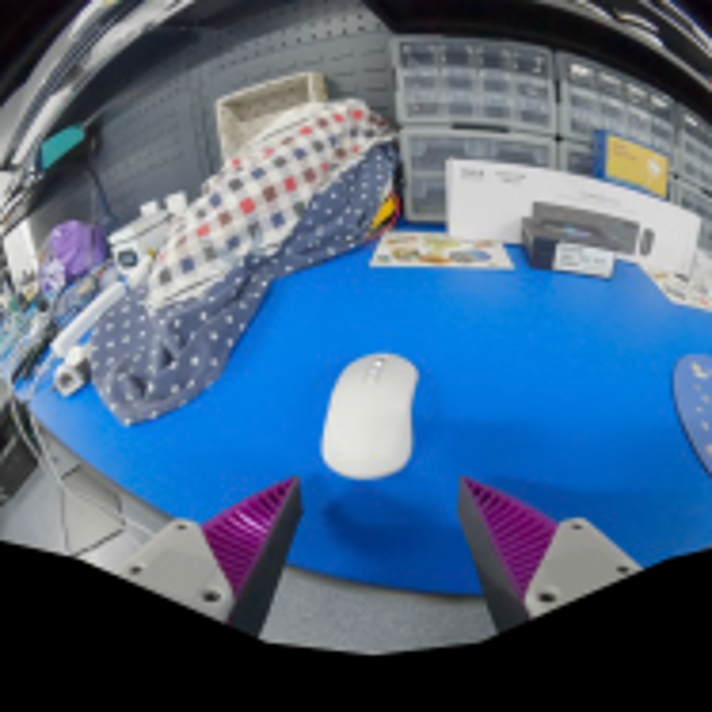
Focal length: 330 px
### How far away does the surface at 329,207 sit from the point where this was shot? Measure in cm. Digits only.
46.3

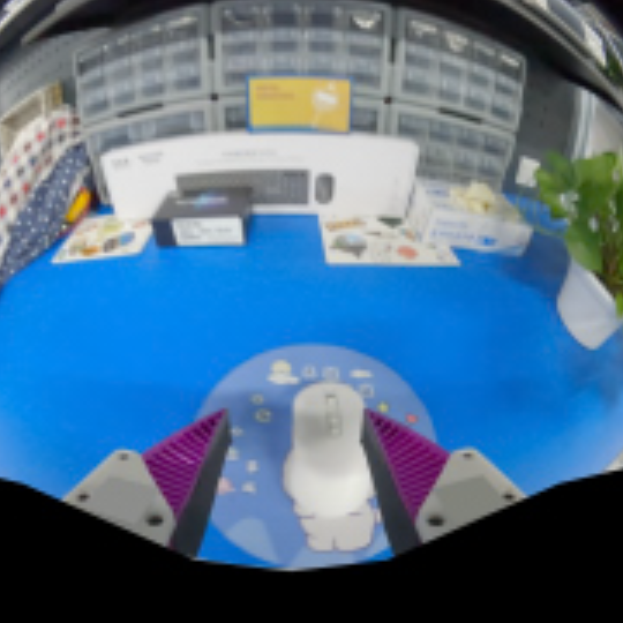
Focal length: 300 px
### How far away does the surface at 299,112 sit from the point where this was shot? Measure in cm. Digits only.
36.1

